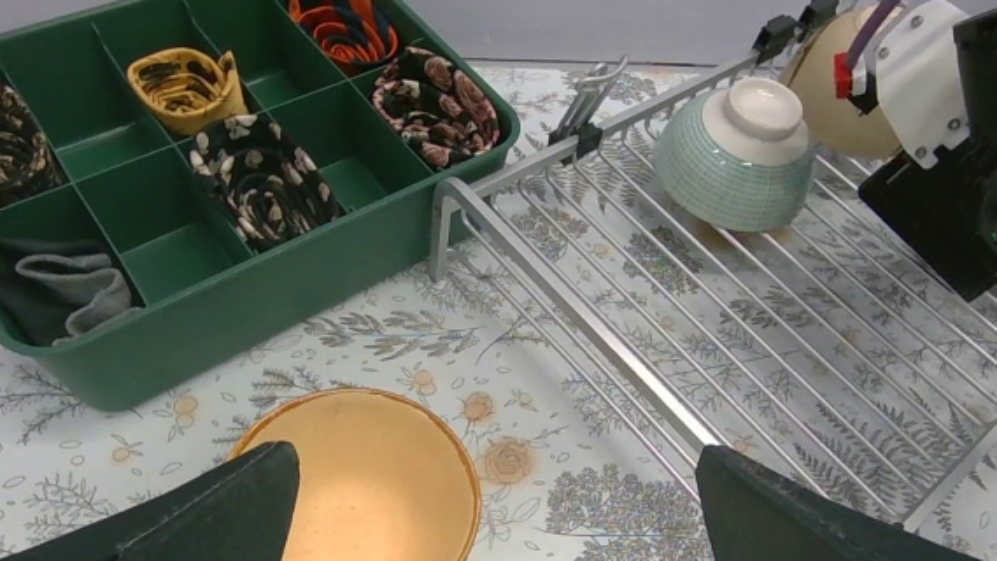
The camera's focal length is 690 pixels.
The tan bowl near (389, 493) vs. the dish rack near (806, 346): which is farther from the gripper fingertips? the dish rack
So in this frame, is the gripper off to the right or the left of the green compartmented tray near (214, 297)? right
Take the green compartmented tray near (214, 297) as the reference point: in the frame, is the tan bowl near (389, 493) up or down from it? down
